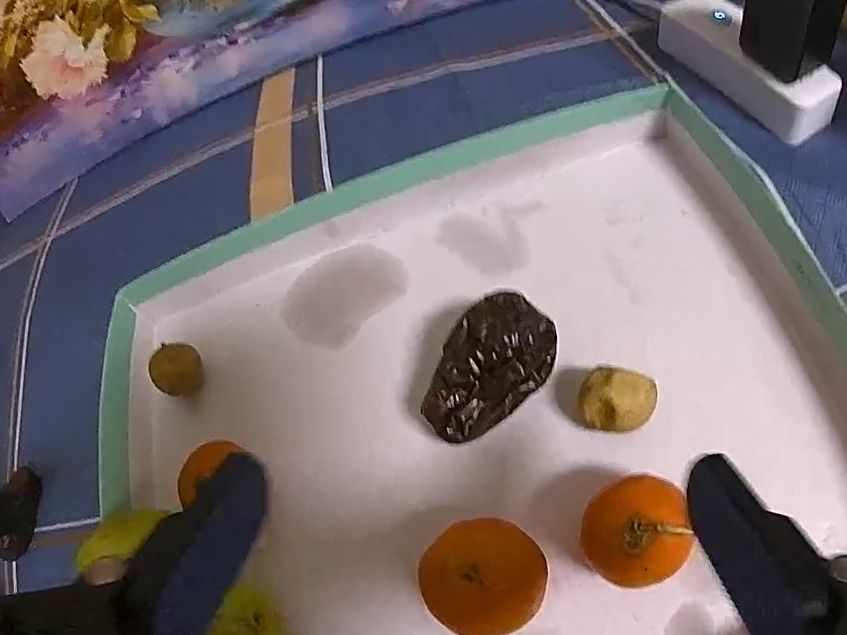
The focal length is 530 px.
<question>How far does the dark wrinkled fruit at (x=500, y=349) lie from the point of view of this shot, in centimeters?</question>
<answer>17.4 centimeters.</answer>
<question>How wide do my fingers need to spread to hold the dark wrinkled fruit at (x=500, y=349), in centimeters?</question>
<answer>3.4 centimeters.</answer>
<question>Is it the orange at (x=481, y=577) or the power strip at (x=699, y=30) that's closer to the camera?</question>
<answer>The orange.</answer>
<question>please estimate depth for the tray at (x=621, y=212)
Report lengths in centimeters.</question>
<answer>22.9 centimeters.</answer>
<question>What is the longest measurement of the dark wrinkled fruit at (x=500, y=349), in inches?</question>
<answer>2.1 inches.</answer>
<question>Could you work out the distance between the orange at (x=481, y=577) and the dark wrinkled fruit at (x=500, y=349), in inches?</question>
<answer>2.9 inches.</answer>
